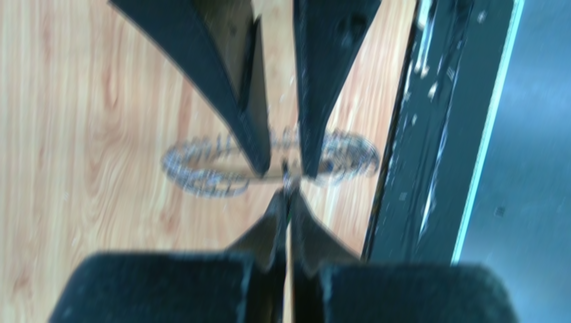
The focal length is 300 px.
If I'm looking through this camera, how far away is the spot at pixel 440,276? 32 millimeters
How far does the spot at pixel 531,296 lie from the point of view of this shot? 428 millimeters
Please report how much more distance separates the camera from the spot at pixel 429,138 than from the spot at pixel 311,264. 323 millimeters
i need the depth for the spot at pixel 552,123 389 millimeters
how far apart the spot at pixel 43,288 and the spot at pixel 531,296 708 millimeters
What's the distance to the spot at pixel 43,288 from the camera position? 416 millimeters
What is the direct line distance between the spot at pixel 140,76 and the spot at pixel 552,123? 548 millimeters
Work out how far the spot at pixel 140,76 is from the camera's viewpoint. 374 millimeters
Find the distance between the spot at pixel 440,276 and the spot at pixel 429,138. 401 millimeters
